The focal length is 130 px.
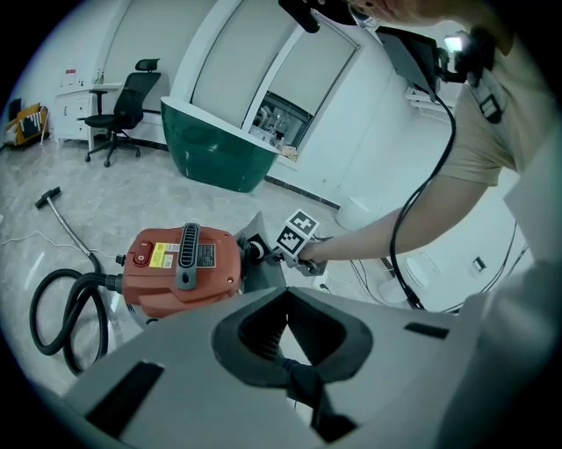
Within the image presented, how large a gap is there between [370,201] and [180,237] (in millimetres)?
2429

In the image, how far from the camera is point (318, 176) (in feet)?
6.699

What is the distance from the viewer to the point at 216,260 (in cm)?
26.0

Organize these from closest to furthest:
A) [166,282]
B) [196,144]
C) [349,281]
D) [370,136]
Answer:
1. [166,282]
2. [196,144]
3. [349,281]
4. [370,136]

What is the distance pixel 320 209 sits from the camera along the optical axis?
2095mm

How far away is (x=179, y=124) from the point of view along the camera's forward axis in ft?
2.342

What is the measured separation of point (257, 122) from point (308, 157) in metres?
0.869

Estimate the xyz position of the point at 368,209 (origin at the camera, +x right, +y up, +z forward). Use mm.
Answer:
(1306, 231, 1846)

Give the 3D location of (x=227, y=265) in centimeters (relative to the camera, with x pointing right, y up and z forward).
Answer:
(-11.8, -8.7, 26.3)

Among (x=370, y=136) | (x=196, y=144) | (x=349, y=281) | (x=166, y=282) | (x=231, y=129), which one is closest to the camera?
(x=166, y=282)

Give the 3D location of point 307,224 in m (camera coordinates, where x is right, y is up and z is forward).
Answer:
(0.054, 0.000, 0.296)

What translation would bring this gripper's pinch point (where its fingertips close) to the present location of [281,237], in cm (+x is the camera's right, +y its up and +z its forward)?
(-1.3, 2.4, 18.4)

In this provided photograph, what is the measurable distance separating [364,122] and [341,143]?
52.8cm

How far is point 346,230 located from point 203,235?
2066mm

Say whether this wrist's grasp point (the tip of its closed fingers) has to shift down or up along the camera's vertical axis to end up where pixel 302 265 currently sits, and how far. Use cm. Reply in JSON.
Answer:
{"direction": "down", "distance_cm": 5.0}

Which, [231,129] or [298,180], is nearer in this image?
[231,129]

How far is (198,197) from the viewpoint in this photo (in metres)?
0.986

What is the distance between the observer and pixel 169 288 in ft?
0.578

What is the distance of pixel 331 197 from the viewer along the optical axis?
7.756 ft

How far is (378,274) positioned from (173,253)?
196.5 cm

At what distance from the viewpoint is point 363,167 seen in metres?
2.035

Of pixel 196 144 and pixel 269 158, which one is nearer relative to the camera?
pixel 196 144

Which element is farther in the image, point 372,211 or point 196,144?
point 372,211

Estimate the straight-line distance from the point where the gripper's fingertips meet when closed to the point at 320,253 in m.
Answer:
0.209

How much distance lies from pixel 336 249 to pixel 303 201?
5.827 feet

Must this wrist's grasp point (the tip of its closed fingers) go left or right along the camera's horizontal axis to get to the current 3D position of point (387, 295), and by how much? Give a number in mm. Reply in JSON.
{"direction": "right", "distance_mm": 1070}

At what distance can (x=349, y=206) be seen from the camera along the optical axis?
1825 millimetres
